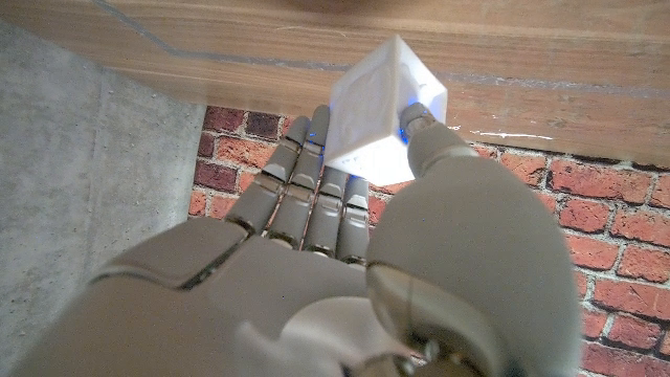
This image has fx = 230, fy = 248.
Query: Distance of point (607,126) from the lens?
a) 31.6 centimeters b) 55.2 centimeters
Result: a
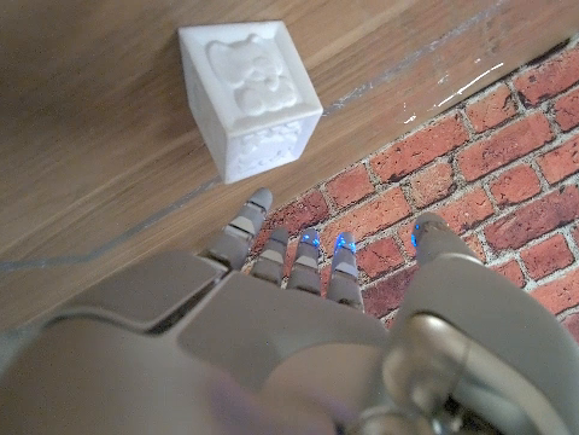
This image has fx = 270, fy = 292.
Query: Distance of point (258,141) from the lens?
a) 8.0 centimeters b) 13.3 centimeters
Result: b
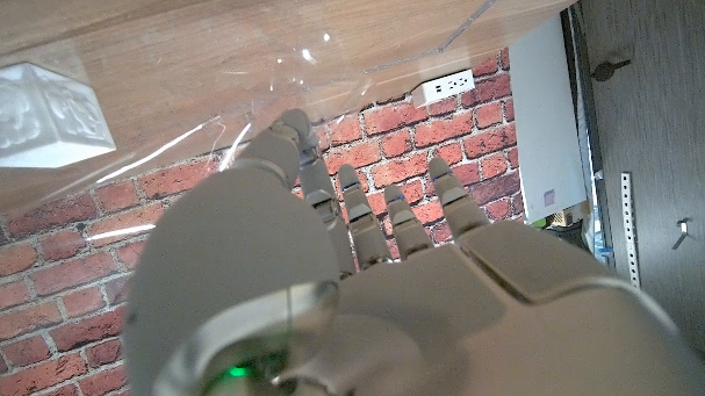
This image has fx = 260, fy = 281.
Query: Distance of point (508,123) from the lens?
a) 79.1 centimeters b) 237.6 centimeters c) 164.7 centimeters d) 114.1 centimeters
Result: a
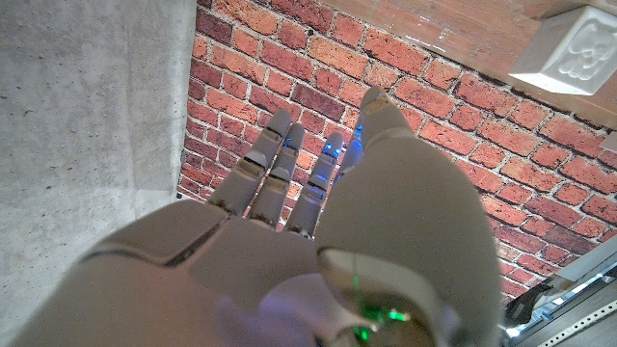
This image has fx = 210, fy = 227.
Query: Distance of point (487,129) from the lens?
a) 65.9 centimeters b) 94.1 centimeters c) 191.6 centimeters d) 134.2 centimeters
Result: a
